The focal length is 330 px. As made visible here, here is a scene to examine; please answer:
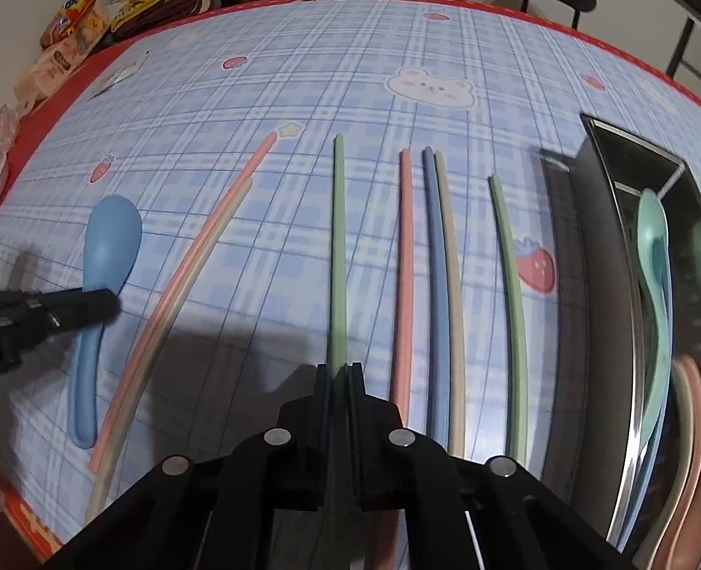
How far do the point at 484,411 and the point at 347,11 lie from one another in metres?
0.409

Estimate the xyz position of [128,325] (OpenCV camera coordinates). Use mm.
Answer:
(-120, 22, 149)

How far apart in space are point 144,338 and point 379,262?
0.402 ft

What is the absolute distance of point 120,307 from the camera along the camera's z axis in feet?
0.504

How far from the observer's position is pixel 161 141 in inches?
8.28

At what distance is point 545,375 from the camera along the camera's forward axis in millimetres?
122

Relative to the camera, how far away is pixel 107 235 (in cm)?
14.5

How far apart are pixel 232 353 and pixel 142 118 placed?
9.85 inches

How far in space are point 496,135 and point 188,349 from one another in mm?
214

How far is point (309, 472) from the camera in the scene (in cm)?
6.7

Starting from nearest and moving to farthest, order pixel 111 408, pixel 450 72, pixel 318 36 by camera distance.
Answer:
pixel 111 408 → pixel 450 72 → pixel 318 36

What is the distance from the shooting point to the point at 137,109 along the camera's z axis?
0.244 meters

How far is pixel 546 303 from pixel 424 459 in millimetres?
105

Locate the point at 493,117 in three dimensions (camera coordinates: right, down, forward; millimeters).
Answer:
(97, -112, 187)

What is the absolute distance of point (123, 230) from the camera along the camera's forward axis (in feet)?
0.503

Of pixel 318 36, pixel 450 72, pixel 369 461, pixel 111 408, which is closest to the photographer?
pixel 369 461

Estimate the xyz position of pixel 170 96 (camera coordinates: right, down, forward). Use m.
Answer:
(-0.168, -0.179, 0.241)

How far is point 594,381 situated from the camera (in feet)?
0.369

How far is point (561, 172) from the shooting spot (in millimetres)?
165

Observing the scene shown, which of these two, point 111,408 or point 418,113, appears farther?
point 418,113

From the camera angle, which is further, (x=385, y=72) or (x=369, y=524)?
(x=385, y=72)

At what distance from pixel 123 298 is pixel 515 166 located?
239 millimetres

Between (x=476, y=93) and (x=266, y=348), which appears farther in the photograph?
(x=476, y=93)
